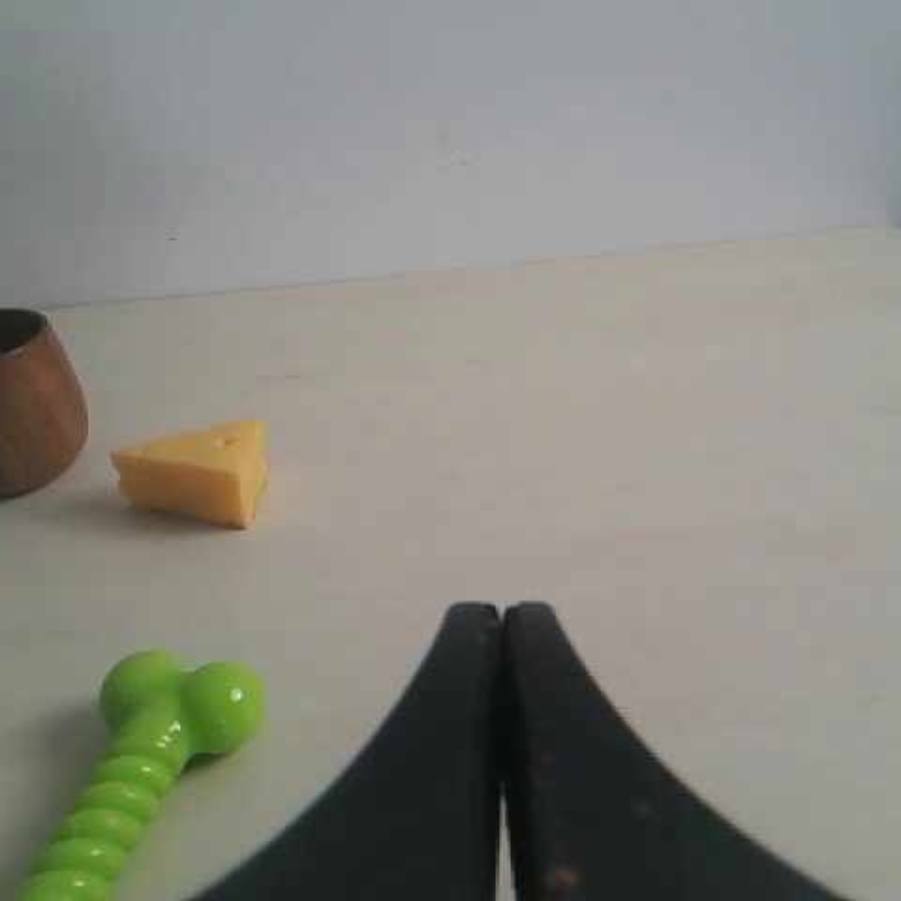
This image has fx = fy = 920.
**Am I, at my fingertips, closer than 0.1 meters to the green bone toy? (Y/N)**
N

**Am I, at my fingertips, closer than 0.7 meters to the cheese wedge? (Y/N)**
Y

